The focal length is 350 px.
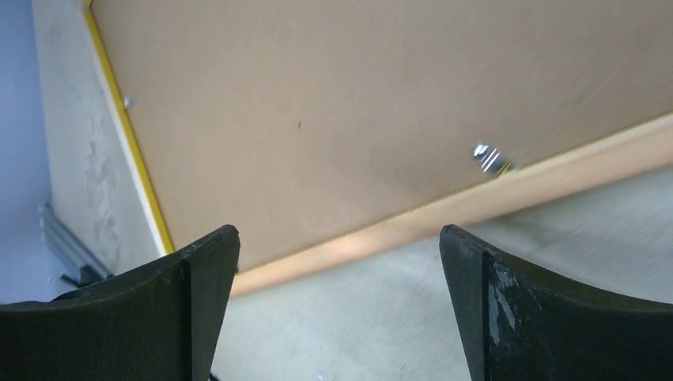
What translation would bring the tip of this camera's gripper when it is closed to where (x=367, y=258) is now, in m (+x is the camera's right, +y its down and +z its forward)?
(0.016, 0.022, 0.057)

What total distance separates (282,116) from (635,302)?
0.665 ft

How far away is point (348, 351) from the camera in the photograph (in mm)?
230

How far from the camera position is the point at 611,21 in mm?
124

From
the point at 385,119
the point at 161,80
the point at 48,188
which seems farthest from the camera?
the point at 48,188

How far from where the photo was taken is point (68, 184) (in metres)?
0.511

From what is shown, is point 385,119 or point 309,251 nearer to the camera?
point 385,119

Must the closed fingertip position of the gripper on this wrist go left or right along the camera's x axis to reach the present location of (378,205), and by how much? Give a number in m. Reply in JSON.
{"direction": "right", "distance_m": 0.022}

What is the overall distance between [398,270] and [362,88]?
0.104 m

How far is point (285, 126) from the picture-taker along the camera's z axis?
0.228 m

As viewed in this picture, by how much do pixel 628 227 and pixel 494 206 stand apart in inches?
1.93

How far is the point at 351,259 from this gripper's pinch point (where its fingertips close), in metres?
0.069

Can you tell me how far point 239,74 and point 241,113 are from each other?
0.027 metres

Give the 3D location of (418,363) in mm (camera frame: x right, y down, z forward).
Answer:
(44, 96, 198)

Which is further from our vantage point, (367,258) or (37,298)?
(37,298)

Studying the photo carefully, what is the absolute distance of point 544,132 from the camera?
0.142m

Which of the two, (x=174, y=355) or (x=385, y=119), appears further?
(x=385, y=119)

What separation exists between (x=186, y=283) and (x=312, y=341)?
171mm

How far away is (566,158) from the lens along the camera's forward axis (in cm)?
13.9

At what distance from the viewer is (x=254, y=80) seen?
23.8 cm

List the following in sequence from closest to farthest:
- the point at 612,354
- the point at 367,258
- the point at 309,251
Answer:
the point at 612,354, the point at 367,258, the point at 309,251

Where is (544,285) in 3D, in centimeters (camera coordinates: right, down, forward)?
(4.8, 2.1, 8.2)

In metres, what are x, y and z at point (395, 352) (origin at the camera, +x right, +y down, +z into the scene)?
(0.032, 0.094, 0.206)

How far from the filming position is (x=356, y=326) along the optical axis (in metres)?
0.221

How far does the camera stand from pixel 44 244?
62.3cm

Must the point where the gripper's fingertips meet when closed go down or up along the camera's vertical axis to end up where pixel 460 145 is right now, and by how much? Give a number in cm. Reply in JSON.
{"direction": "up", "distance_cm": 3.9}

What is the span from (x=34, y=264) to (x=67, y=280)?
11.6 cm
